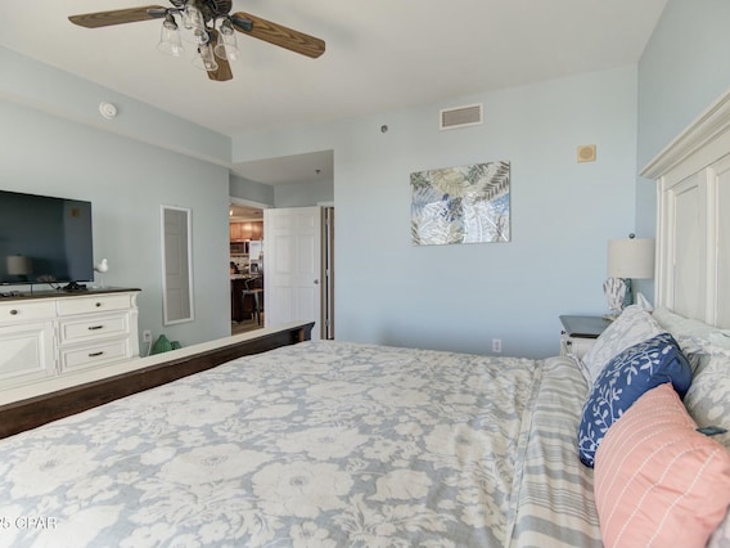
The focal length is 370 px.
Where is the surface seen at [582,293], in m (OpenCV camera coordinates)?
(1.77, 0.16, 2.94)

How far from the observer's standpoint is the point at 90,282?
3.23 m

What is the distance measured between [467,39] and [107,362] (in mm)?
3569

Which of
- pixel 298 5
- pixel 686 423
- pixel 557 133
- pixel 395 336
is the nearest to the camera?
pixel 686 423

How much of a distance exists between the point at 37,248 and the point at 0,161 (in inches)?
26.8

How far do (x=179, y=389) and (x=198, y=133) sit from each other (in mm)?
3335

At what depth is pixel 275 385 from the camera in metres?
1.56

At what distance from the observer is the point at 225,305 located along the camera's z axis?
4686mm

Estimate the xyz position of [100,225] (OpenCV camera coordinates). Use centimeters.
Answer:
(-238, -44, 339)

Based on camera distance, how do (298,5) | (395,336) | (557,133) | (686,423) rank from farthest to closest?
(395,336), (557,133), (298,5), (686,423)

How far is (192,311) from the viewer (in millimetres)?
4226

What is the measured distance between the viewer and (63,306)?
2698 mm

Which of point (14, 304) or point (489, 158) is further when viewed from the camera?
point (489, 158)

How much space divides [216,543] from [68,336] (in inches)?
110

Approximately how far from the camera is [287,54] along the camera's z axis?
2648 mm

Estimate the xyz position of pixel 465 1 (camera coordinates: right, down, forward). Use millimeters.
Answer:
(579, -1555, 2089)

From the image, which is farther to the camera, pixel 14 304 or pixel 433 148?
pixel 433 148

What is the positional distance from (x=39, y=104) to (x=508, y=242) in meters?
3.87

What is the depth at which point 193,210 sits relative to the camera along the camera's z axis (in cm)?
423

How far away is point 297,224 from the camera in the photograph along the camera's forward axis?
5421 mm

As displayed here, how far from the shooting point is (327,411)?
128 cm

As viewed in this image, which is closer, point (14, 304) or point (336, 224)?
point (14, 304)

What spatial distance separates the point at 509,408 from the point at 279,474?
0.83 m
